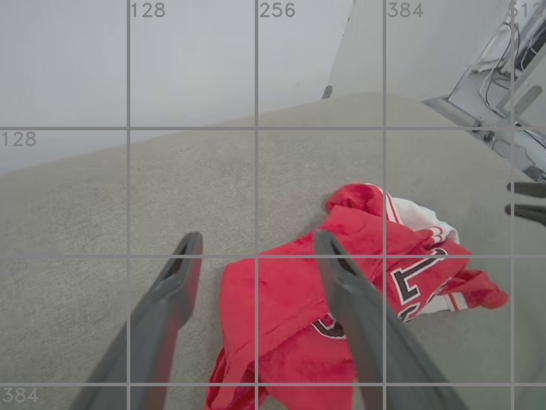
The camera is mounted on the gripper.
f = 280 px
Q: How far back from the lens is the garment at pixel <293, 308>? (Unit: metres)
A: From the viewpoint of this photo, the garment at pixel <293, 308> is 0.217 m away.
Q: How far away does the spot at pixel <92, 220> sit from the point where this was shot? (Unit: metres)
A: Relative to the camera, the spot at pixel <92, 220> sits at a depth of 0.282 m.
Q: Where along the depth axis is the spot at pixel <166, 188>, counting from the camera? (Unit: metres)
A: The z-distance from the camera to the spot at pixel <166, 188> is 0.322 m.
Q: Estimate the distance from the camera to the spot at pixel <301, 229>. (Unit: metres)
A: The spot at pixel <301, 229> sits 0.313 m from the camera.
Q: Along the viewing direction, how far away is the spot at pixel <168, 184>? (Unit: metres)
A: The spot at pixel <168, 184> lies at roughly 0.326 m from the camera.
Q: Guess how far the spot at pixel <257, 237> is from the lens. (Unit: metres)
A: The estimated depth of the spot at pixel <257, 237> from the camera is 0.298 m.
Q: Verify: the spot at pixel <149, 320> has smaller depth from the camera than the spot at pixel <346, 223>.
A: yes
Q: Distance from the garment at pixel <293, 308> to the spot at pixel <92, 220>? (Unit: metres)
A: The actual distance between the spot at pixel <92, 220> and the garment at pixel <293, 308> is close to 0.225 m.
